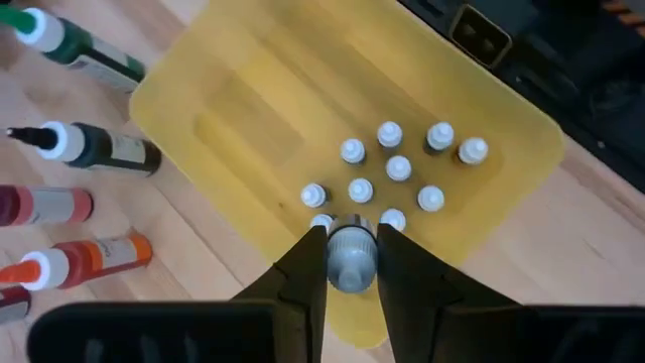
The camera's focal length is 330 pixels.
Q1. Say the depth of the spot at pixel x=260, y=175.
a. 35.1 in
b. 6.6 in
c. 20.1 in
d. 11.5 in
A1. d.

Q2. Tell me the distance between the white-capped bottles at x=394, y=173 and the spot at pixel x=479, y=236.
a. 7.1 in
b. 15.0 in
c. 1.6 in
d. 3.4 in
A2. d.

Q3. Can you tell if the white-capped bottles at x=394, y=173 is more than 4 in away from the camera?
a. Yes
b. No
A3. a.

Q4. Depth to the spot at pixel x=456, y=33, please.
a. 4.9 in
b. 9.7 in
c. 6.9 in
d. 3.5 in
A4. b.

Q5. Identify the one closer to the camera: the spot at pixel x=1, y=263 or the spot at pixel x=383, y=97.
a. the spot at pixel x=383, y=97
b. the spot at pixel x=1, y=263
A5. a.

